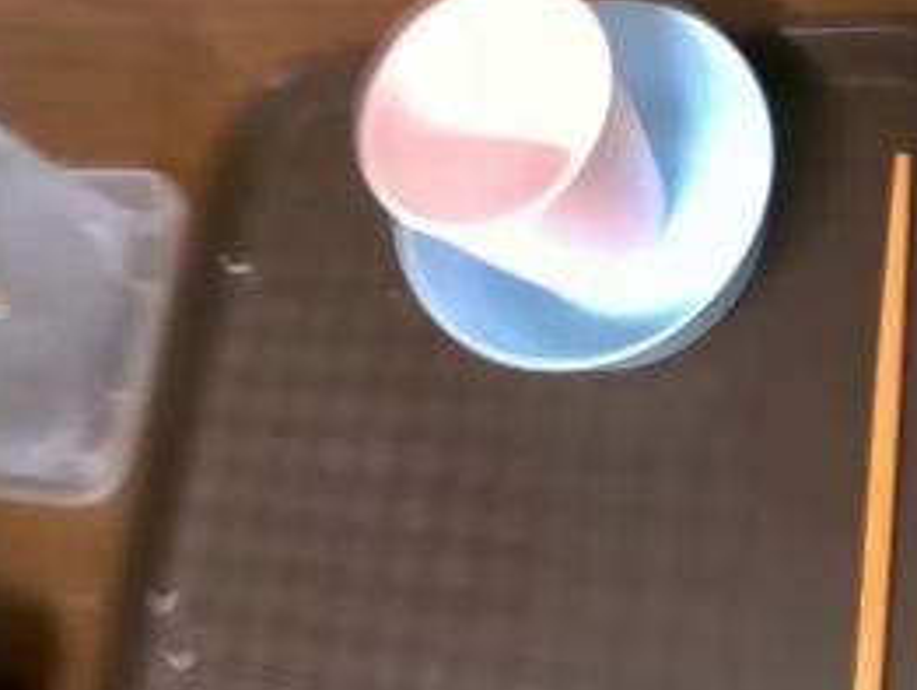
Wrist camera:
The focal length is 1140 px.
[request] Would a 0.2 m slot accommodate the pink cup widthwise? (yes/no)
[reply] yes
